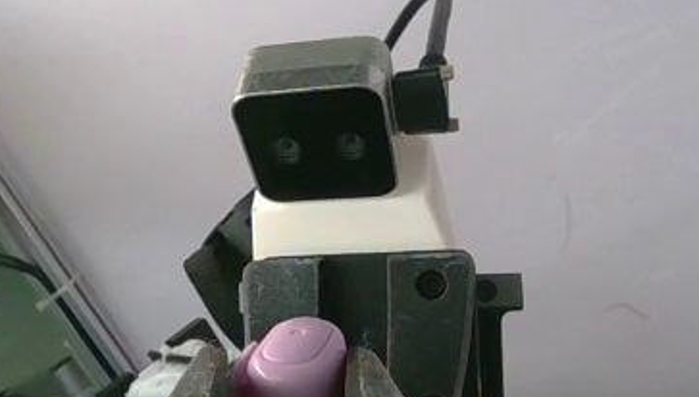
Depth check: is the spot at (682, 62) in front of the spot at (120, 344) from the camera's point of view?
(1) Yes (2) No
(1) Yes
Depth check: is the spot at (164, 232) in front of the spot at (380, 234) from the camera's point of view?
(1) Yes (2) No
(2) No
Depth check: is the spot at (29, 184) in front of the spot at (312, 324) from the camera's point of view?
(1) No (2) Yes
(1) No
Tell me the distance from the viewpoint to the spot at (276, 35).
(1) 219 millimetres (2) 663 millimetres (3) 381 millimetres (4) 126 millimetres
(2) 663 millimetres
How far is it from the spot at (29, 184) over to the spot at (164, 232)?
(1) 35 millimetres (2) 126 millimetres (3) 53 millimetres (4) 82 millimetres
(2) 126 millimetres
